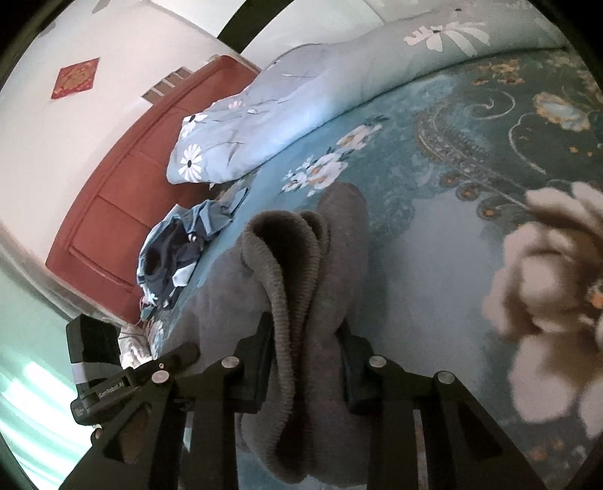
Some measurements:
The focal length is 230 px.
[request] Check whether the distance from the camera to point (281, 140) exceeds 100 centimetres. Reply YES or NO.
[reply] NO.
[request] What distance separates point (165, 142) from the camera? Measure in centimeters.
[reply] 92
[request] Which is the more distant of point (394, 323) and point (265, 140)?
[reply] point (265, 140)
